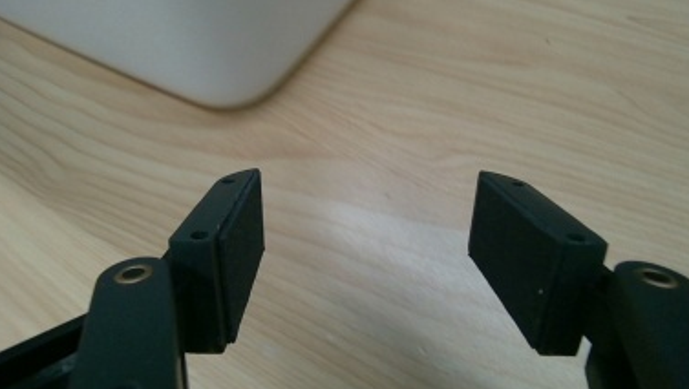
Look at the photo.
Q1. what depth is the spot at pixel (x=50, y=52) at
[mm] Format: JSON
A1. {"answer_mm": 228}

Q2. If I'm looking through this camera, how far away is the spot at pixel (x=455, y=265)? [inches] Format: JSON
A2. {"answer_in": 6.1}

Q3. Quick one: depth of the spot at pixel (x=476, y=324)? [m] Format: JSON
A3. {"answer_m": 0.143}

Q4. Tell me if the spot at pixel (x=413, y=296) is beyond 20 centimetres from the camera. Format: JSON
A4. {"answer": false}

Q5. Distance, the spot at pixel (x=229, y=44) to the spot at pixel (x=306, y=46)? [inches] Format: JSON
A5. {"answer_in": 1.8}

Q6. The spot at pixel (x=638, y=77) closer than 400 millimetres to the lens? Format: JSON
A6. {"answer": true}

